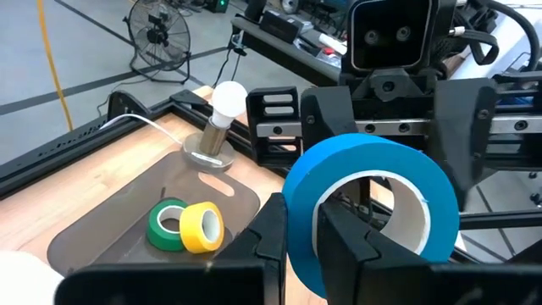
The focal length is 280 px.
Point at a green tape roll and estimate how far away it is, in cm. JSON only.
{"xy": [164, 238], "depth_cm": 32.1}
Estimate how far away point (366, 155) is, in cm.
9.5
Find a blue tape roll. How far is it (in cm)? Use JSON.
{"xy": [351, 153], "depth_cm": 9.4}
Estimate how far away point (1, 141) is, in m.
1.304
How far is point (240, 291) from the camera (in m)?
0.037
